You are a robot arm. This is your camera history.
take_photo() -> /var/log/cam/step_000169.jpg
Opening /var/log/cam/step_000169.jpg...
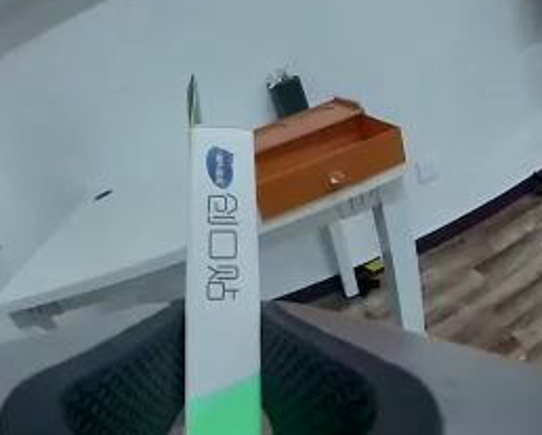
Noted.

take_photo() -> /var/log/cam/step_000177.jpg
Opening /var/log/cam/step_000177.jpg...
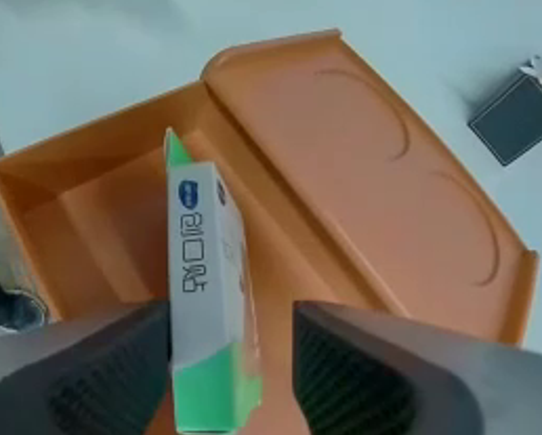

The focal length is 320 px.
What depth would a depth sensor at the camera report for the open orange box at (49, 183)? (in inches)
6.5 inches
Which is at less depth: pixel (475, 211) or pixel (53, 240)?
pixel (53, 240)
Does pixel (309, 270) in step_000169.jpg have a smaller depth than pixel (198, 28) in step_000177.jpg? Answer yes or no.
no
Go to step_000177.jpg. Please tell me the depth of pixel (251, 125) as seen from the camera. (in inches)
7.5 inches
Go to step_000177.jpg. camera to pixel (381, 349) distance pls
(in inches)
3.0 inches
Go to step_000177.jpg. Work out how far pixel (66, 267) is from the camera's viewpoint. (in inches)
6.6 inches
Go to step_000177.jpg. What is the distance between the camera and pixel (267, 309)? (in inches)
8.4 inches
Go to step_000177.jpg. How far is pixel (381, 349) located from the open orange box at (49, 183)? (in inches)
7.5 inches
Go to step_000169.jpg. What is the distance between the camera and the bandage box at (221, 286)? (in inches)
4.0 inches
